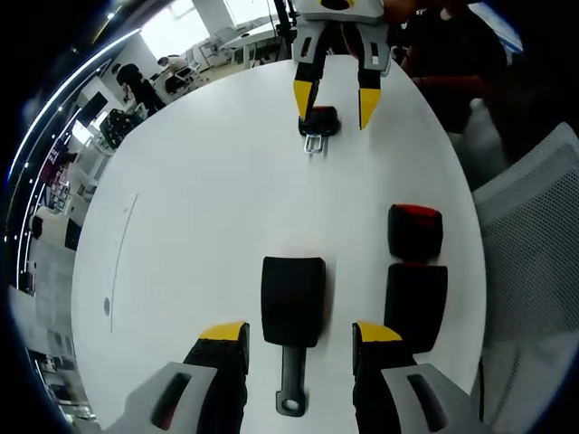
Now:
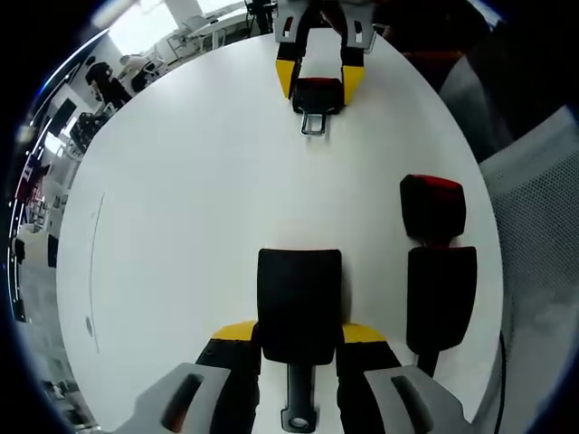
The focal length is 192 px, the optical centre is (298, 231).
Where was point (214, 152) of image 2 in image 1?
[237, 164]
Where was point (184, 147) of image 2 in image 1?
[211, 157]
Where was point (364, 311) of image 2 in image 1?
[344, 312]
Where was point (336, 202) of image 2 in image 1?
[333, 218]
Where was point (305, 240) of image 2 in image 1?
[302, 246]
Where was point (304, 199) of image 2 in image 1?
[306, 212]
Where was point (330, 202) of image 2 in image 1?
[327, 216]
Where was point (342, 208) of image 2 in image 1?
[336, 223]
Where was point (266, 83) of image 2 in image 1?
[287, 106]
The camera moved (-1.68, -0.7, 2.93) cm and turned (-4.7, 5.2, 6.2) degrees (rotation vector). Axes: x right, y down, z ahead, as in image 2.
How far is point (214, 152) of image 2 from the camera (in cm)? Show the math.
Same point in image 1: (237, 164)
Lens distortion: too large to triangulate
Depth ≈ 18.3 cm
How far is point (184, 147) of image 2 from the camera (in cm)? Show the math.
Same point in image 1: (211, 157)
Lens distortion: too large to triangulate
Depth ≈ 19.6 cm
